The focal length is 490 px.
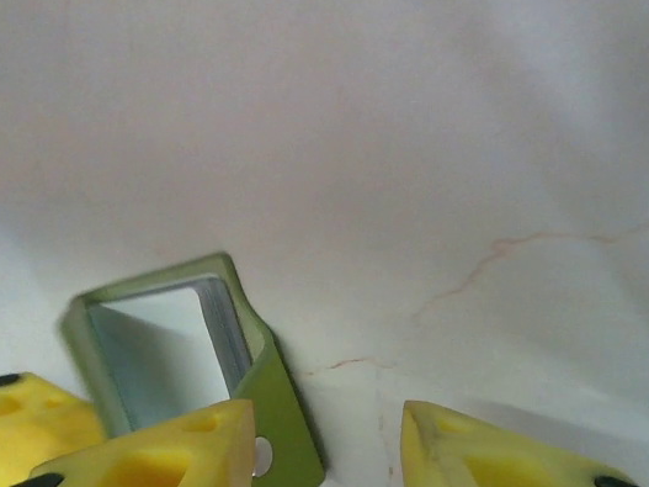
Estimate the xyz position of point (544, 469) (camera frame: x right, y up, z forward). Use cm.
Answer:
(3.1, -3.2, 6.7)

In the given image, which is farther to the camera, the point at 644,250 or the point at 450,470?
the point at 644,250

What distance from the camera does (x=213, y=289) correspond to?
15.7 cm

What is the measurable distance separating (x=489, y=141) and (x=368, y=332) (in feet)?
0.191

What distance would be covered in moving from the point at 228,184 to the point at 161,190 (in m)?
0.032

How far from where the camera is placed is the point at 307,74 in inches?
4.72

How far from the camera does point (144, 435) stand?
75 mm

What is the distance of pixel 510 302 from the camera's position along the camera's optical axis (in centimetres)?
10.6

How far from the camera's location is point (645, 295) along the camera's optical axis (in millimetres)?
91

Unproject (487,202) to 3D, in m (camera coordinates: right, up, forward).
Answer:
(0.035, 0.009, 0.103)

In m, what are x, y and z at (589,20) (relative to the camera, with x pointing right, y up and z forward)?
(0.046, 0.039, 0.085)

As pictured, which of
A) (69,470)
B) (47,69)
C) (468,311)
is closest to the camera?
(69,470)

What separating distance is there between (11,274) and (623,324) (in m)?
0.274

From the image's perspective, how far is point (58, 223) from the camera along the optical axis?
0.210m

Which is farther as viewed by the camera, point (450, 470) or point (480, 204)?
point (480, 204)

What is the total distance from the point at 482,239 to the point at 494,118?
0.026 meters

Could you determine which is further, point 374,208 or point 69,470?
point 374,208

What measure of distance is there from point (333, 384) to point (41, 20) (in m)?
0.168

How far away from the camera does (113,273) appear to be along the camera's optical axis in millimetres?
194

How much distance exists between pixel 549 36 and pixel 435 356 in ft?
0.245

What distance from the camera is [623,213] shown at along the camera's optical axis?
0.293 ft

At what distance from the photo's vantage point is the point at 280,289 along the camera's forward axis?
0.144 meters

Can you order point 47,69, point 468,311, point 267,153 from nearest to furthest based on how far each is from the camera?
point 468,311, point 267,153, point 47,69
